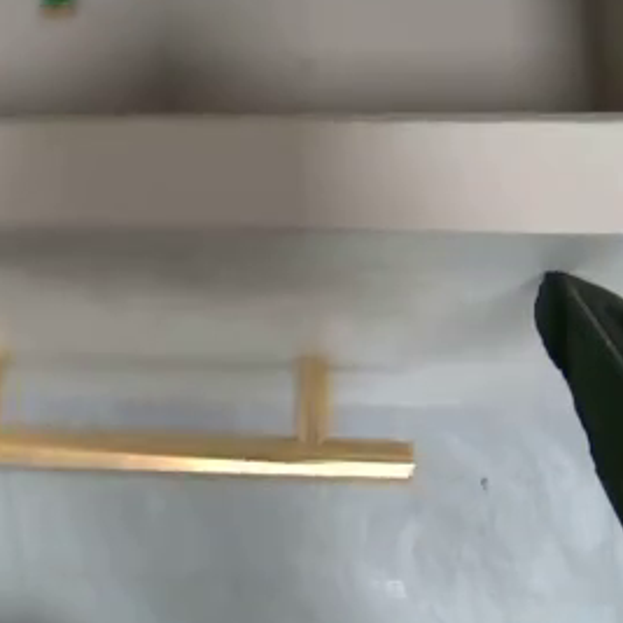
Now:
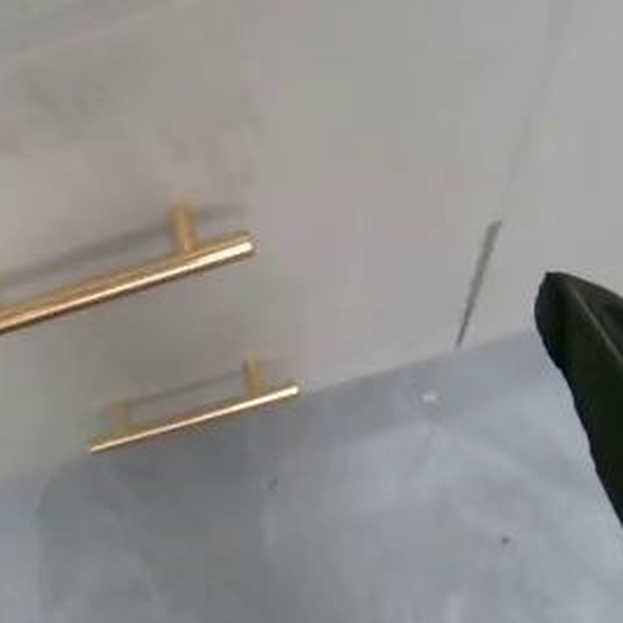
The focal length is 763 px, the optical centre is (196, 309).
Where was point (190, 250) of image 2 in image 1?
moved
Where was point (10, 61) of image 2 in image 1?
out of view
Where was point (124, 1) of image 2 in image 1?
out of view
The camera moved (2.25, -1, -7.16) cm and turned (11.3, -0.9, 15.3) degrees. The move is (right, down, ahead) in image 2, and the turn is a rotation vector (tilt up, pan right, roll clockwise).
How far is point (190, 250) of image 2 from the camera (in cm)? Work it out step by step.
Same point in image 1: it moved, so can't triangulate
Depth by eye: about 33.1 cm
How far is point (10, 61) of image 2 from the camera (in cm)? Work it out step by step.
Same point in image 1: out of view, so can't triangulate
Depth by eye: about 22.5 cm
